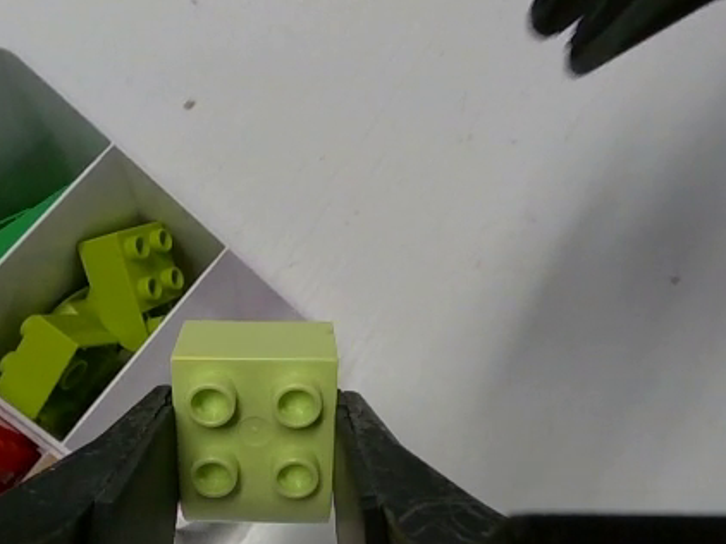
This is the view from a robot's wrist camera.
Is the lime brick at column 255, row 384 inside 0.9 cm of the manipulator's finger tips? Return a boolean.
False
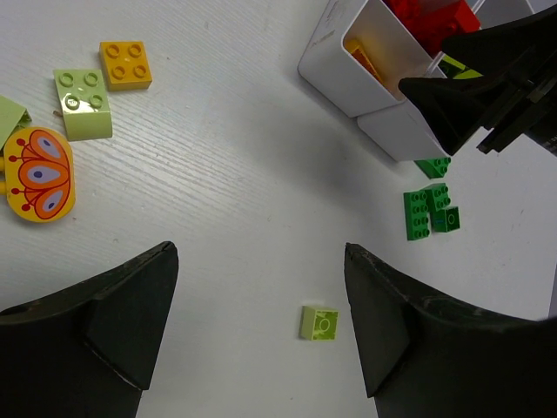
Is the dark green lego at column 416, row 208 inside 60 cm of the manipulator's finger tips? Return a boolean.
True
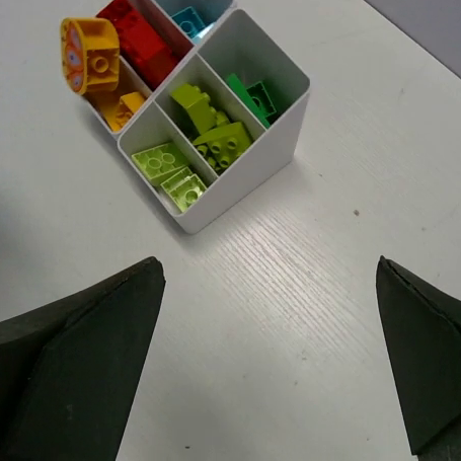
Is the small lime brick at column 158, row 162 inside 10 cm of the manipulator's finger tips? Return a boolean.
False
